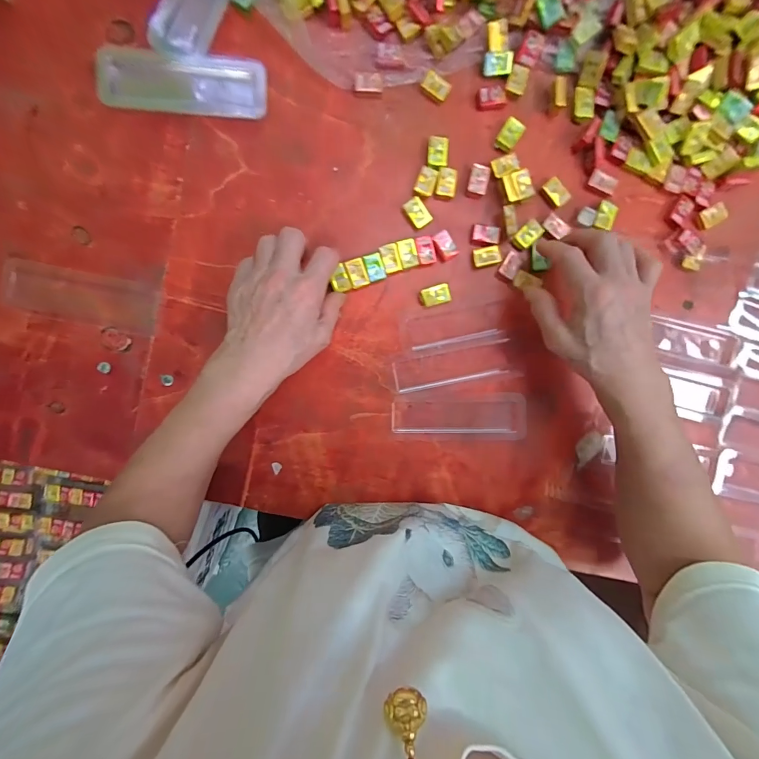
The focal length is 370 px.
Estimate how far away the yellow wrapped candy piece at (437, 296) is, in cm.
35.4
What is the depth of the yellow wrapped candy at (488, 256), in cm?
35.3
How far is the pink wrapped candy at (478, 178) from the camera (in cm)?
34.6
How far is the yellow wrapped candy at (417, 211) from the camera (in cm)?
34.6
